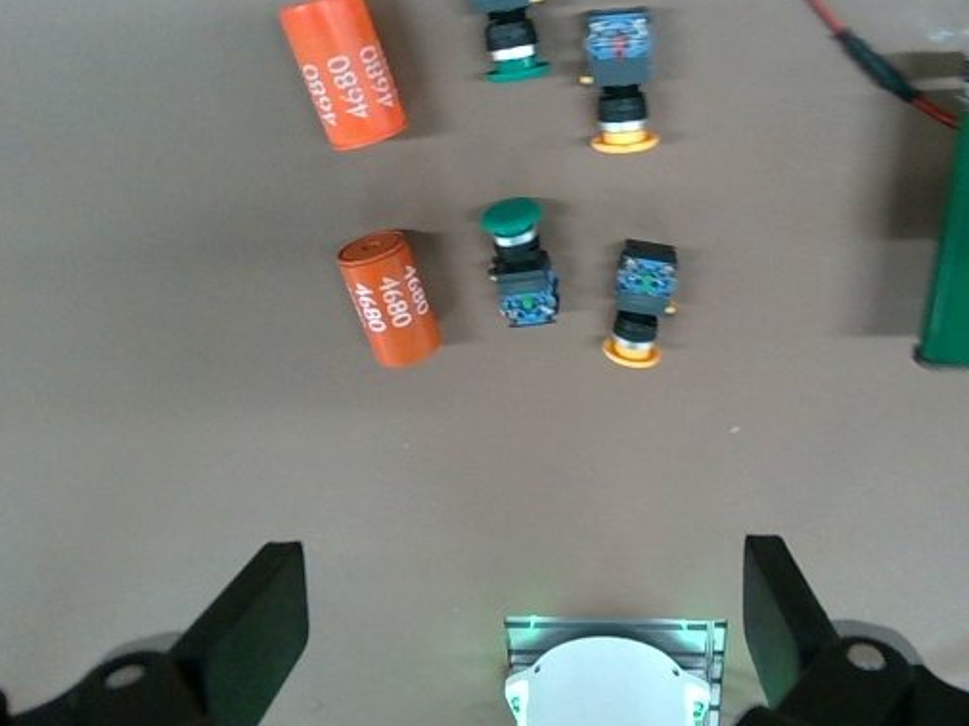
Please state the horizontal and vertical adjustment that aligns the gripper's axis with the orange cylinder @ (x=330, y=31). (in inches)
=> It's 4.8 in to the left and 6.7 in up.
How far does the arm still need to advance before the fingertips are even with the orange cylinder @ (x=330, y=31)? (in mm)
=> 246 mm ahead.
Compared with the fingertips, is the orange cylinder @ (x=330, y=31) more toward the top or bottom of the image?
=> The orange cylinder @ (x=330, y=31) is closer to the top edge than the fingertips.
